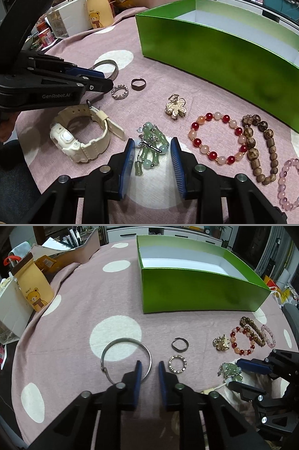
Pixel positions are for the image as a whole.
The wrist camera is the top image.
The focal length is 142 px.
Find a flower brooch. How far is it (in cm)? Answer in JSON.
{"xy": [175, 108], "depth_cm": 13.9}
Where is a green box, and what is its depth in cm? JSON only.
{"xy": [224, 60], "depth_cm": 13.5}
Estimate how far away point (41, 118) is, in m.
0.168
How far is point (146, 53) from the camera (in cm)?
21.4
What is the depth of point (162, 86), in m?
0.177
